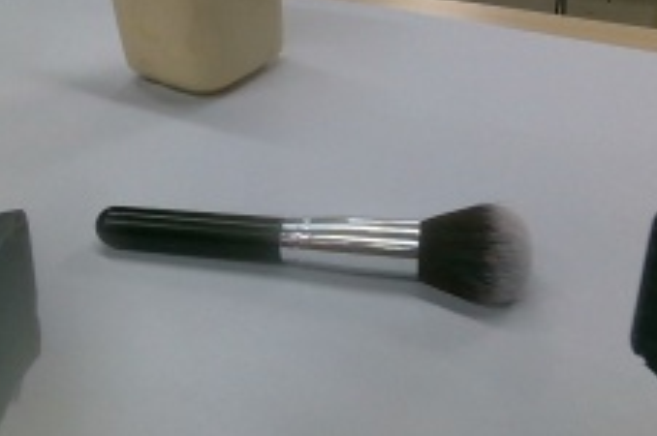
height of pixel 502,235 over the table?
2.5 cm
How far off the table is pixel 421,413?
0.0 cm
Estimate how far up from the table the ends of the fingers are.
9.1 cm
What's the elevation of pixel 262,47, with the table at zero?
1.8 cm
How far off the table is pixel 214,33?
3.9 cm
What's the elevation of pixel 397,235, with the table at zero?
1.7 cm
